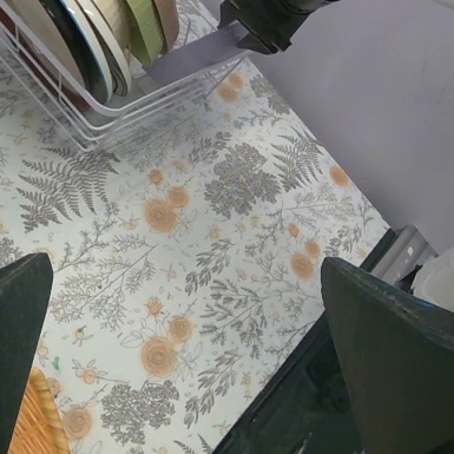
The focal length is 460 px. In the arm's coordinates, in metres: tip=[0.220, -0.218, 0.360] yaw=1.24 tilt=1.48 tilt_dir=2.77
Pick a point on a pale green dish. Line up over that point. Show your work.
Pale green dish: pixel (146, 37)
Going straight down, the gripper lands at: (3, 422)
Error right in the image ≈ 0.042 m
Error up in the image ≈ 0.372 m
Image right, in the arm's axes = (cos(yaw), sin(yaw)) = (cos(1.24), sin(1.24)) = (0.325, 0.946)
Image up, in the arm's axes = (-sin(yaw), cos(yaw)) = (-0.946, 0.325)
Move = error right × image right + error up × image up = 0.042 × (0.325, 0.946) + 0.372 × (-0.946, 0.325) = (-0.338, 0.161) m
Goal = tip + move = (0.220, -0.218) + (-0.338, 0.161) = (-0.118, -0.057) m
Length of the move = √((-0.338)² + 0.161²) = 0.374 m
Already lined up (within 0.02 m)? 0.374 ≥ 0.02, so no
